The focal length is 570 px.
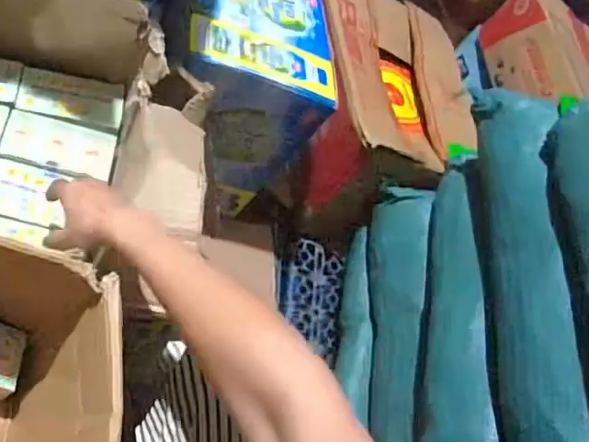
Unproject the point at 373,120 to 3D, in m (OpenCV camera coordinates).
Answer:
(0.141, -0.166, 0.947)

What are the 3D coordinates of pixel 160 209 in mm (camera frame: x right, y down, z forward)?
(-134, -12, 559)

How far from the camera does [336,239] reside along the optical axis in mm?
1173

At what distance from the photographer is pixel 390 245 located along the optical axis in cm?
98.2

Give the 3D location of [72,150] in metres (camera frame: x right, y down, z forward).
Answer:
(-0.265, -0.089, 0.648)

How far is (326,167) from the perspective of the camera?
3.555 feet

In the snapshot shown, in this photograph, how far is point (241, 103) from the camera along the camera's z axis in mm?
778

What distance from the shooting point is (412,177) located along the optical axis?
96.4cm

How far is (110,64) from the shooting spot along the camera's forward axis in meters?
0.685

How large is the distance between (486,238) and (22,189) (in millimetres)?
614

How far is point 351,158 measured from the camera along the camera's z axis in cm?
109.6

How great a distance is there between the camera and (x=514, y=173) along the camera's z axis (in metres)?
0.735

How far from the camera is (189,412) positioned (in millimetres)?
444
